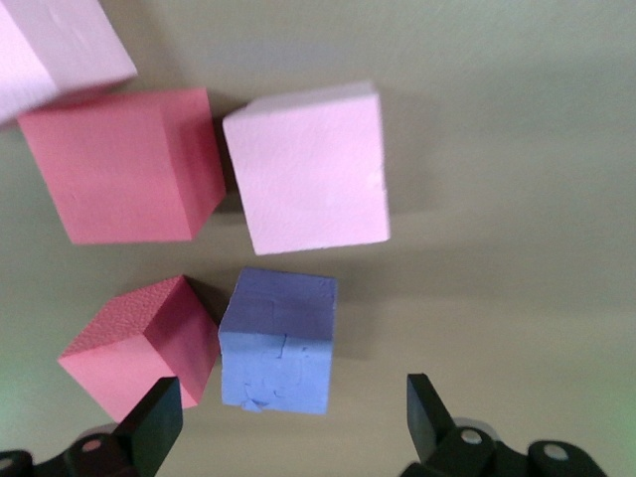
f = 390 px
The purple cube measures 60 millimeters across.
